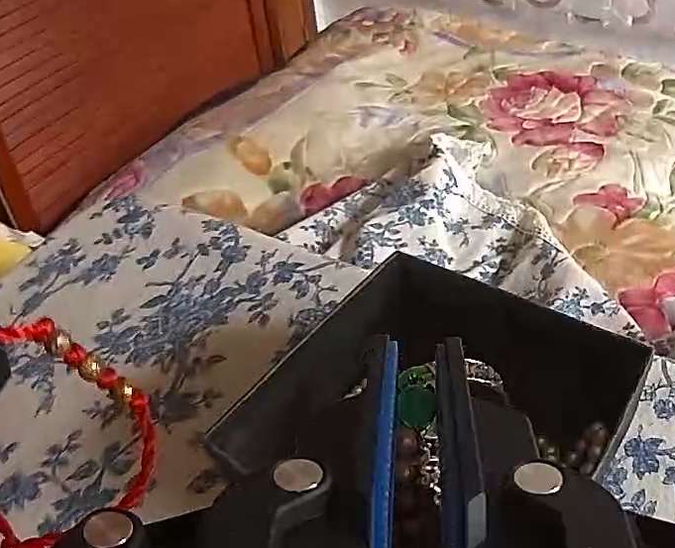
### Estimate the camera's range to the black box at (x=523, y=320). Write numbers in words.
Twenty-four centimetres

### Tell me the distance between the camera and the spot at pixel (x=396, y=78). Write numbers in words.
One hundred sixteen centimetres

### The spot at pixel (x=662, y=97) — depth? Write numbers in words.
Ninety-nine centimetres

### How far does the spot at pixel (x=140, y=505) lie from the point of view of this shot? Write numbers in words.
Twenty-six centimetres

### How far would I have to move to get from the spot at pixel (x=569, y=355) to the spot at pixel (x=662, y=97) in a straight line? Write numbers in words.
Ninety-eight centimetres

